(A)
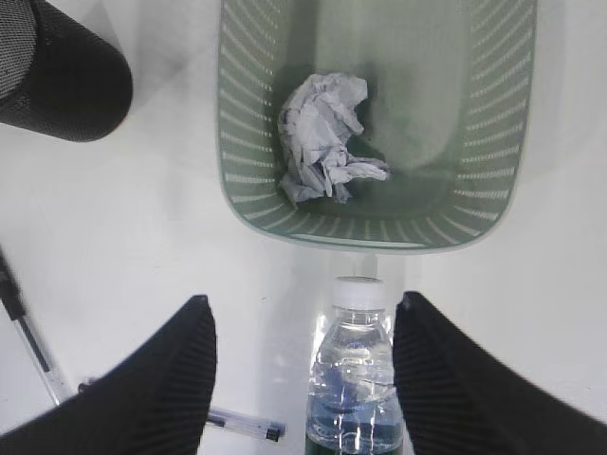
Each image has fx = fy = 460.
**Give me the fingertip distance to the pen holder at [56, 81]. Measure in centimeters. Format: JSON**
{"result_cm": 22.6}

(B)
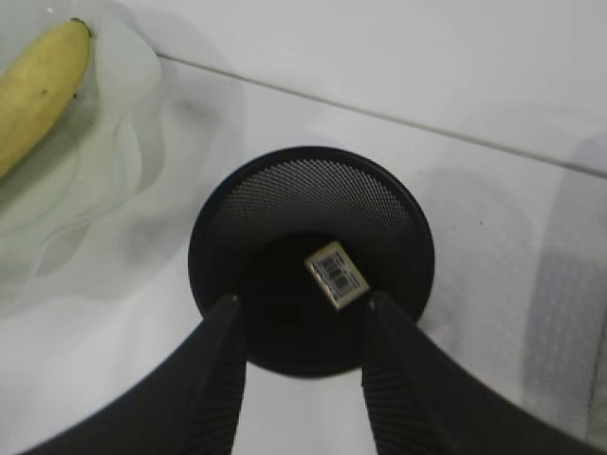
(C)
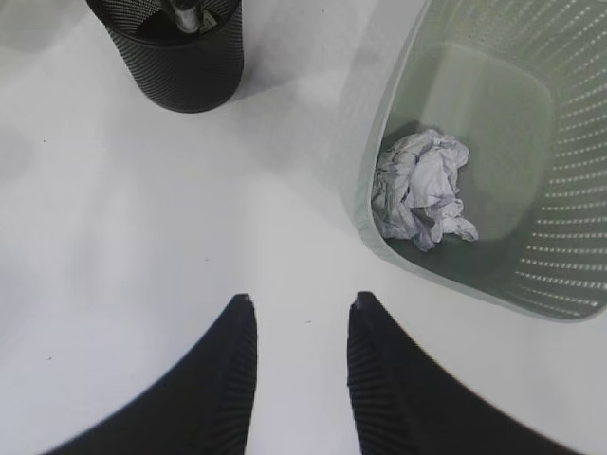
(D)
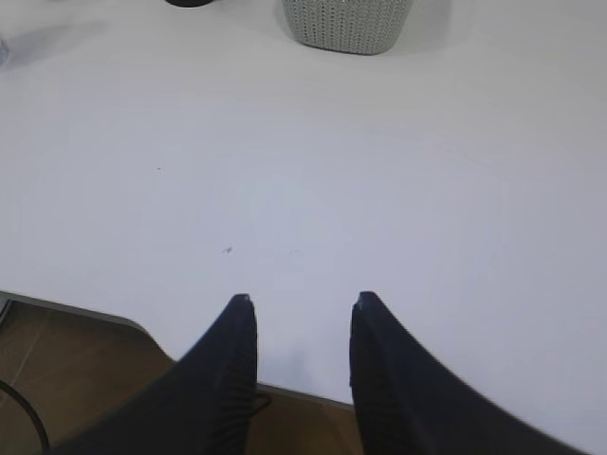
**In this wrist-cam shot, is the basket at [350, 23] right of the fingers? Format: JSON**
{"result": true}

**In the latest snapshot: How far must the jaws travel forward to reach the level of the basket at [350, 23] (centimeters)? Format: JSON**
{"result_cm": 43.5}

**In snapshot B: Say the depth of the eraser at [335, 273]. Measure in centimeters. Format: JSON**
{"result_cm": 24.5}

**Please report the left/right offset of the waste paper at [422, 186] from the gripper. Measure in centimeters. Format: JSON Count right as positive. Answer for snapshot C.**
{"right_cm": 7.9}

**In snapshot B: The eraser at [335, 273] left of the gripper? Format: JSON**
{"result": false}

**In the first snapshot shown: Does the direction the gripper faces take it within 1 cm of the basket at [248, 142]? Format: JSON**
{"result": false}

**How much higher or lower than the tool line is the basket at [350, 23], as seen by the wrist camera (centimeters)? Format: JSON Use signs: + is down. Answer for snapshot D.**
{"down_cm": -4.8}

